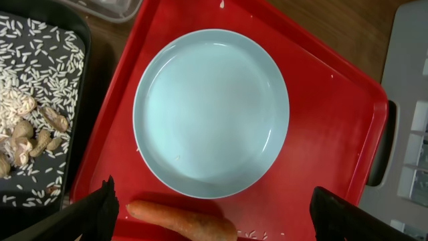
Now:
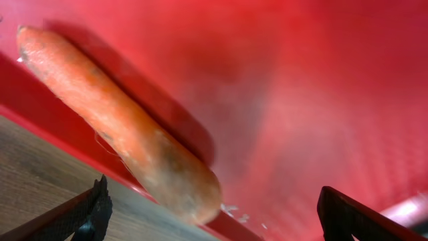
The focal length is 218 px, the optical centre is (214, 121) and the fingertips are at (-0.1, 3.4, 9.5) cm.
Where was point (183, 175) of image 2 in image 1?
[208, 225]
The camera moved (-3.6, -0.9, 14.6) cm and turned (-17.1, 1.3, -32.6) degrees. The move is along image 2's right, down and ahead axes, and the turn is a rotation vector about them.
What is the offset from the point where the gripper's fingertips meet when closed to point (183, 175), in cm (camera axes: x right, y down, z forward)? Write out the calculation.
Match in image 1: (208, 225)
Lens distortion: small
Without the rotation = (208, 225) rotated by (17.1, -1.3, 32.6) degrees = (170, 138)
Disparity in y = 138 - 175 = -37 px
Pixels from centre = 138 - 121 = 17 px
Depth = (focal length · move down - pixels from centre · move ahead) / disparity = (218 · (-0.9) - 17 · 14.6) / (-37) = (-196.2 - 248.2) / (-37) = -444.4 / (-37) = 12.0 cm
Right of the camera = (x - centre x) · depth / focal length = (183 - 214) · 12.0 / 218 = -1.7 cm
Down from the camera = (y - centre y) · depth / focal length = (175 - 121) · 12.0 / 218 = 3.0 cm
Offset = (right, down, depth) - fingertips = (-1.7, 3.0, 12.0) - (-0.1, 3.4, 9.5) = (-1.6, -0.4, 2.5) cm
Is that point where the fingertips would close? no
